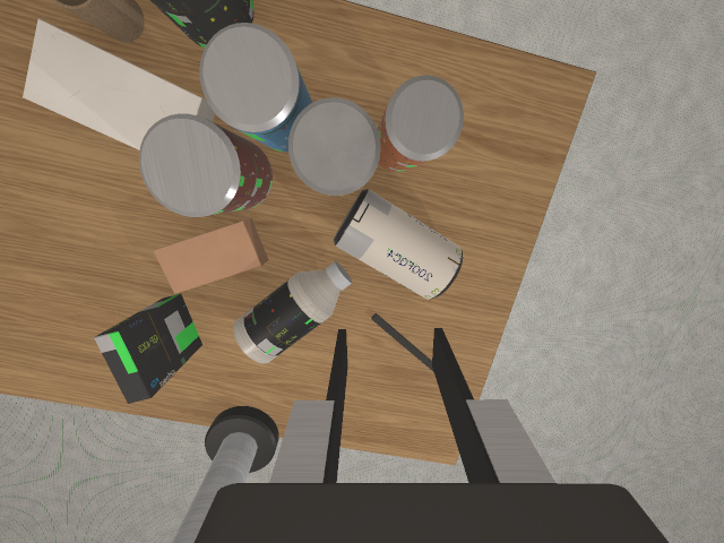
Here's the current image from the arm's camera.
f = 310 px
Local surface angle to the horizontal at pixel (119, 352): 1°
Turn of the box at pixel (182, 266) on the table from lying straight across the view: 18°
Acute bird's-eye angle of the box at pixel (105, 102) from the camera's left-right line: 25°
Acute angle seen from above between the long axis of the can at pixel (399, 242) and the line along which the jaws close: 32°
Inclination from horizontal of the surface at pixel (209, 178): 0°
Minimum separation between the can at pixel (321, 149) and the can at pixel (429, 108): 4mm
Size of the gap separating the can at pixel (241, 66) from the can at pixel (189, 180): 7mm
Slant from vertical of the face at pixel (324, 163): 90°
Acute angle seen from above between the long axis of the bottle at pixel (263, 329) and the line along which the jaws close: 36°
